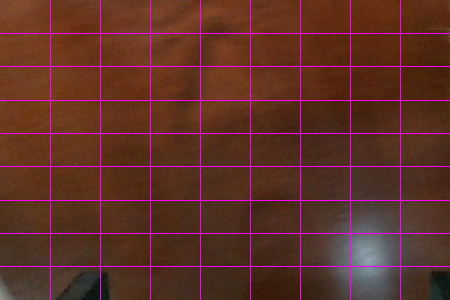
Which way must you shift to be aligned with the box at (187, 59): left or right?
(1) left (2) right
(1)
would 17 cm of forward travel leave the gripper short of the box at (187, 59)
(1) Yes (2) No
(2)
